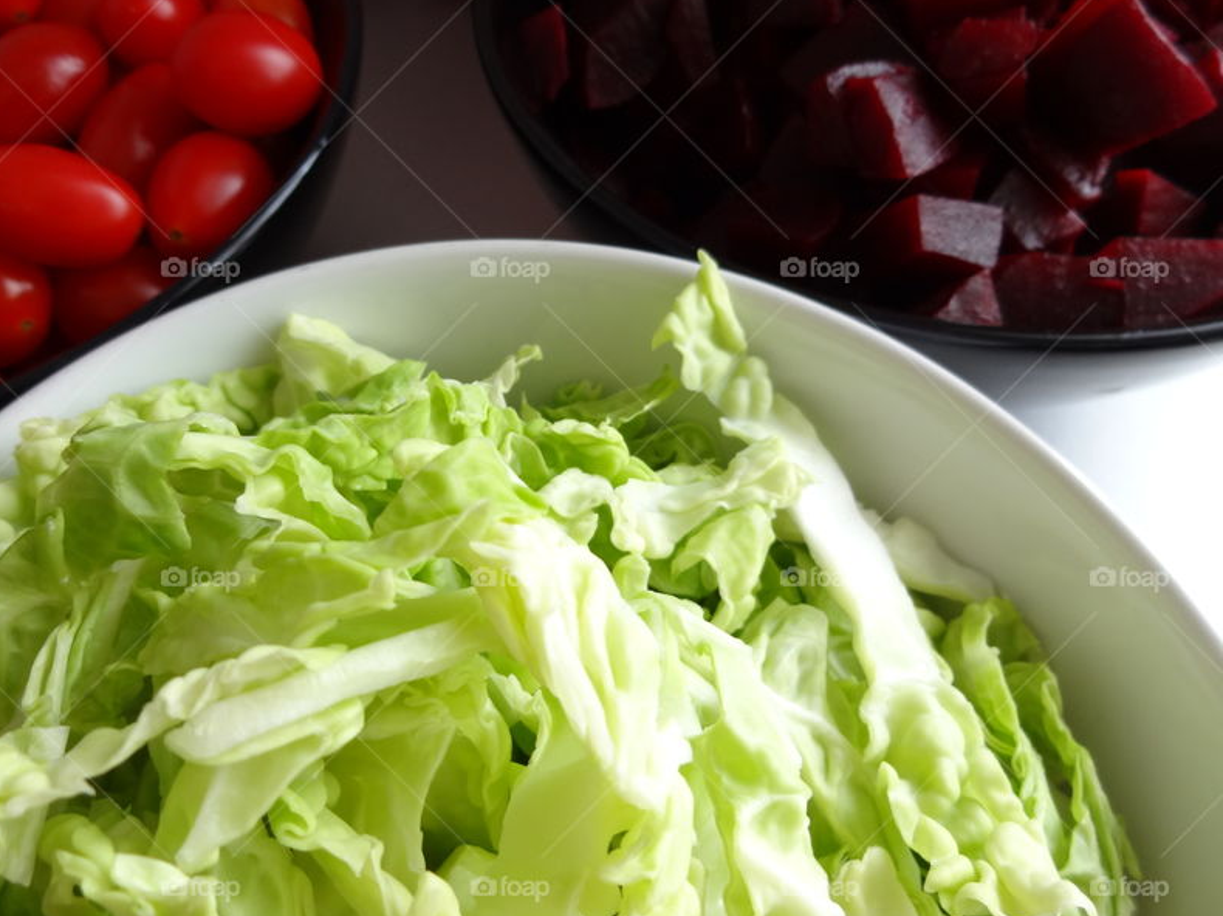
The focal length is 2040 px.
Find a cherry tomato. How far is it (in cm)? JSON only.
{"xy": [51, 205], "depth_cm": 32.6}
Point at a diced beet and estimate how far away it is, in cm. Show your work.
Pixel: (1118, 81)
Endpoints: (1033, 81), (1206, 82)
Apparent span = √((1206 − 1033)² + (82 − 81)²) = 173 px
True span ≈ 2.6 cm
Depth = focal length × true span ÷ apparent span = 2040 × 2.6 ÷ 173 = 30.7 cm
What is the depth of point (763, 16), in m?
0.327
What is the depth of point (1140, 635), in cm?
25.3
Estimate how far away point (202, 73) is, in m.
0.334
